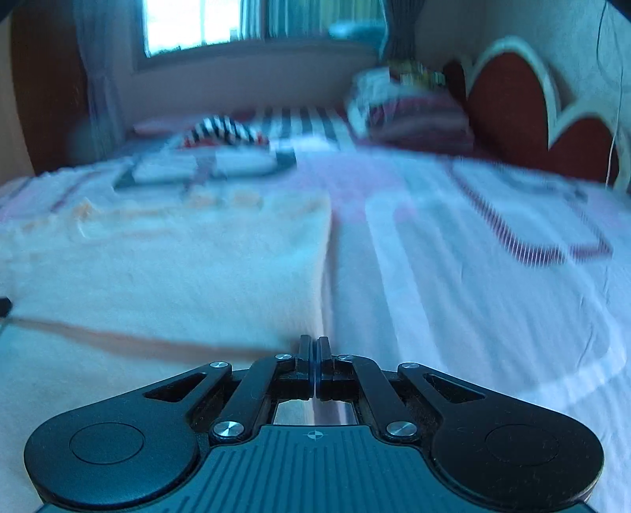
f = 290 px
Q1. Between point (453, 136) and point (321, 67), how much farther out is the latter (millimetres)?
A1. 389 mm.

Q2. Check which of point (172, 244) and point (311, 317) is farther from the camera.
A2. Point (172, 244).

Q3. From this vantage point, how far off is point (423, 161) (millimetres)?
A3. 379 mm.

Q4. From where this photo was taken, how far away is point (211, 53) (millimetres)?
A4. 1327 mm.

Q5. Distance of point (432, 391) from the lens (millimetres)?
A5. 70 mm.

